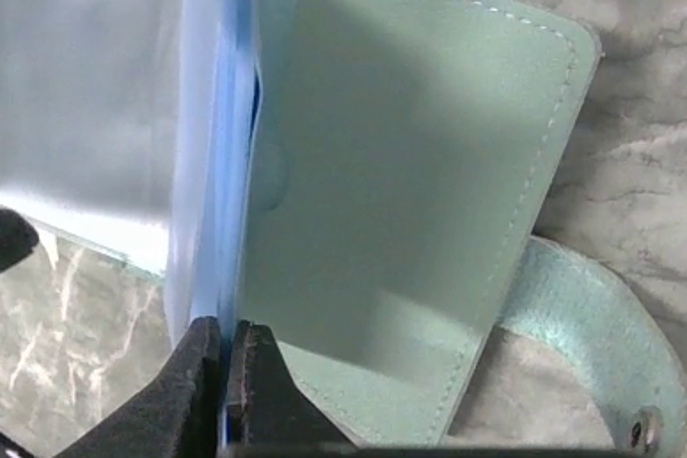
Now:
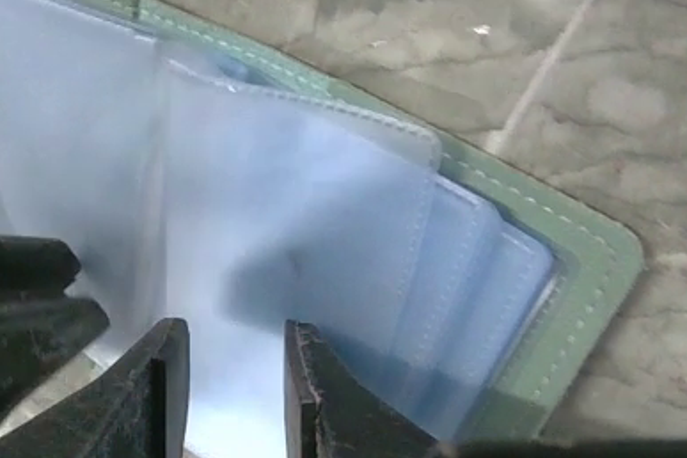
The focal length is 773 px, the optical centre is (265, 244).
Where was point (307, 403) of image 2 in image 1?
on the gripper
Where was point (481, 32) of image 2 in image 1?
out of view
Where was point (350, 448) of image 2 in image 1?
on the gripper
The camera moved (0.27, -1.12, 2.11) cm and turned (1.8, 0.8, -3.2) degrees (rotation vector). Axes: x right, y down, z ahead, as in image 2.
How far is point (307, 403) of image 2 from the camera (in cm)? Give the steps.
In image 1: it moves with the camera, so can't triangulate
Depth by eye ≈ 10.0 cm
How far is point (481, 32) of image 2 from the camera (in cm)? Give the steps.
In image 1: out of view, so can't triangulate
Depth by eye ≈ 11.8 cm
